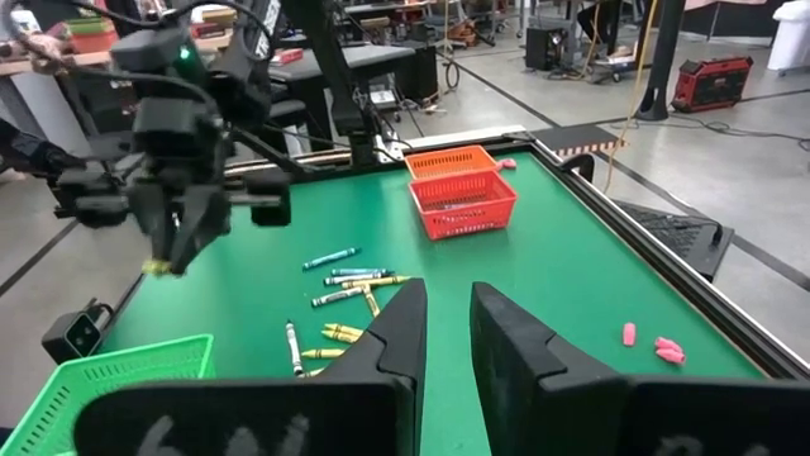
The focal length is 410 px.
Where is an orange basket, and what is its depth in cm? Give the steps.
Position in the image: (446, 162)
Edges: (407, 167), (489, 156)
Size in pixels = sqrt((489 - 407)^2 + (167 - 156)^2) = 83 px
True size: about 16.2 cm
Distance = focal length * true size / size in pixels = 410 * 16.2 / 83 = 80.0 cm
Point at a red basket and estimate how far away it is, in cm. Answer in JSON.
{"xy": [473, 210], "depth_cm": 62.4}
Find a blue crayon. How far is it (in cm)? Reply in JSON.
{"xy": [347, 252], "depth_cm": 62.5}
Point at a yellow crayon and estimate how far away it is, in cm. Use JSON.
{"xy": [322, 354], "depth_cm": 45.8}
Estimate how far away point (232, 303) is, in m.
0.553
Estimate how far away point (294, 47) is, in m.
2.060
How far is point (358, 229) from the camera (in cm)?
69.1
